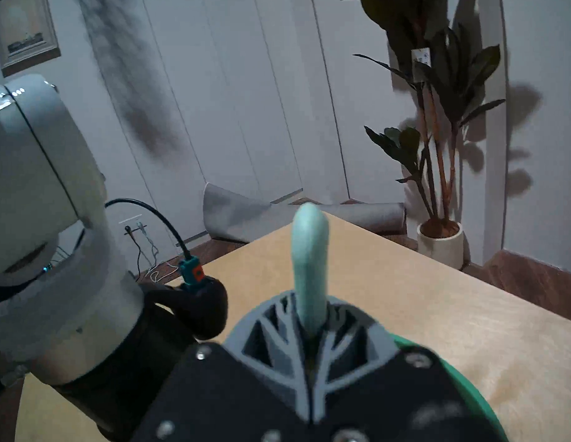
the spot at pixel (498, 208) distance from lens: 132 cm
the spot at pixel (104, 154)-to-spot at pixel (202, 223) depth gap: 49 cm
depth order the spot at pixel (329, 186) vs the spot at pixel (452, 44) - farther: the spot at pixel (329, 186)
3D distance between the spot at pixel (282, 217) and the spot at pixel (202, 223): 72 cm
